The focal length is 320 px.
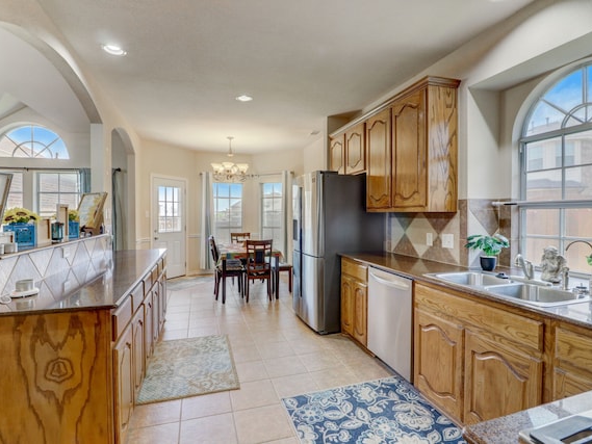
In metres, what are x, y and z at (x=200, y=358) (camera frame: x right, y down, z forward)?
(-0.88, 1.25, 2.92)

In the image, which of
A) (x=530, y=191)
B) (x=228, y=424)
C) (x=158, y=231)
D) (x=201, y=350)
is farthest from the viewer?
(x=158, y=231)

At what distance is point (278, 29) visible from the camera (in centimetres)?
236

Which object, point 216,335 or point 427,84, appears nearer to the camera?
point 427,84

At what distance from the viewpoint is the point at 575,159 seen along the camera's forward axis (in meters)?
2.12

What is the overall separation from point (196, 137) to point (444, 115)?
173 inches

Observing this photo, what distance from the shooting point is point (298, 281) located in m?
3.95

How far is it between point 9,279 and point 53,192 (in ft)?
12.6

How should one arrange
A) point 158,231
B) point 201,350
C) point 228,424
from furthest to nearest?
1. point 158,231
2. point 201,350
3. point 228,424

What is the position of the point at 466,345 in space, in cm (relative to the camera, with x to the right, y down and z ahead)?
(99, 72, 185)

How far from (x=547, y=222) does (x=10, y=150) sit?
6585 mm

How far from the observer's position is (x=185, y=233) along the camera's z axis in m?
6.81

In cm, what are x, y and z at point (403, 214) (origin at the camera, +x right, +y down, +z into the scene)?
(113, -8, 337)

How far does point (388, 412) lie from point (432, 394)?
0.32 metres

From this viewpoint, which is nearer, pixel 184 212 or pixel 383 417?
pixel 383 417

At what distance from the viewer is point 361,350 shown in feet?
10.1

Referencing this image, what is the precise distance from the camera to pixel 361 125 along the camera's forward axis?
3.50 m

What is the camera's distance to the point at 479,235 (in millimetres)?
2403

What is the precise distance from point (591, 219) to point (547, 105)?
2.87 feet

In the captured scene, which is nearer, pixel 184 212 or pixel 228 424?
pixel 228 424

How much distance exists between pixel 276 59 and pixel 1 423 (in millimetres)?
2965

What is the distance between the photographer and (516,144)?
8.19 ft

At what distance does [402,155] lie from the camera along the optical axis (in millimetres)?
2867
